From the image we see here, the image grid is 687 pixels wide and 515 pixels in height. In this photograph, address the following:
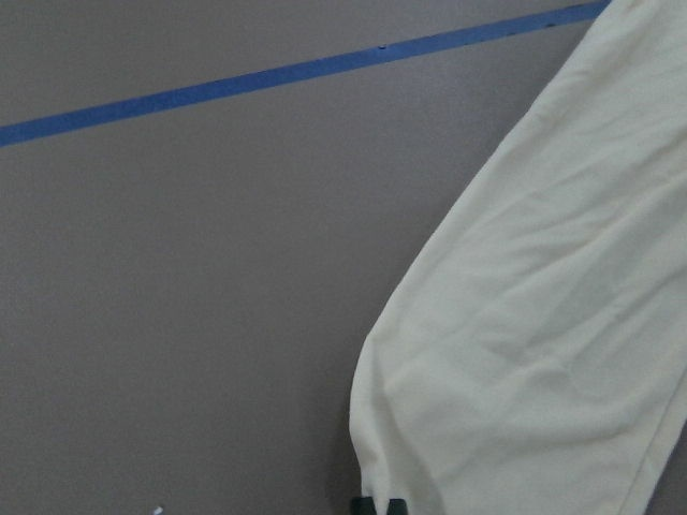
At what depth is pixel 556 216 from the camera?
206 millimetres

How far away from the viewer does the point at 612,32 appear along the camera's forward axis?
24.7 cm

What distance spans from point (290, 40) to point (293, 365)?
0.154 meters

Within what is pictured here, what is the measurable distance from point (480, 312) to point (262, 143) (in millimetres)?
115

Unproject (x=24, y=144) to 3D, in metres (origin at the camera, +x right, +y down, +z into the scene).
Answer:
(-0.134, -0.049, 0.208)

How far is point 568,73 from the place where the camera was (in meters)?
0.235

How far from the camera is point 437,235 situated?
7.75 inches

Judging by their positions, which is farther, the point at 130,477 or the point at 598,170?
the point at 598,170

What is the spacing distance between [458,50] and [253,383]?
182 mm

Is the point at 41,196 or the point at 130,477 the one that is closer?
the point at 130,477

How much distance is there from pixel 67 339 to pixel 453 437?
0.462 feet

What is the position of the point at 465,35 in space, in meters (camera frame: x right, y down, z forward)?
(0.060, -0.110, 0.245)

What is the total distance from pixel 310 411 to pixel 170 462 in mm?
50

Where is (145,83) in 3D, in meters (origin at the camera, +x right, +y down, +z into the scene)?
(-0.089, -0.079, 0.223)

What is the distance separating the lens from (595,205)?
8.23 inches

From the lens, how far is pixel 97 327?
7.19 inches

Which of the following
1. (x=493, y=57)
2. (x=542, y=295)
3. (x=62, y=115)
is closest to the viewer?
(x=542, y=295)

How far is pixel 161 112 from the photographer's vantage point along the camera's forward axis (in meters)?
0.218

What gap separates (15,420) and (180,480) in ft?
0.199

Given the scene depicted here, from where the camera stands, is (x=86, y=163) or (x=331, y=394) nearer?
(x=331, y=394)

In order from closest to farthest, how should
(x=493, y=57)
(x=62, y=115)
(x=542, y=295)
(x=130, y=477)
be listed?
(x=130, y=477) → (x=542, y=295) → (x=62, y=115) → (x=493, y=57)

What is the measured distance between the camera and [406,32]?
0.801 ft

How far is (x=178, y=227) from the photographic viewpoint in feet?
0.652
